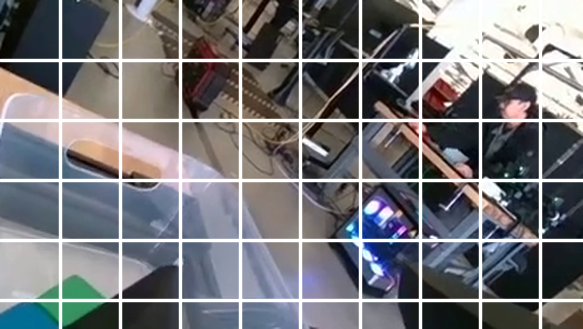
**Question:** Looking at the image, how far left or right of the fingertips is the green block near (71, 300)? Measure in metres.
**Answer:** left by 0.085

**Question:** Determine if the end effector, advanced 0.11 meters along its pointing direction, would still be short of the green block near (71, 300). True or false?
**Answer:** False

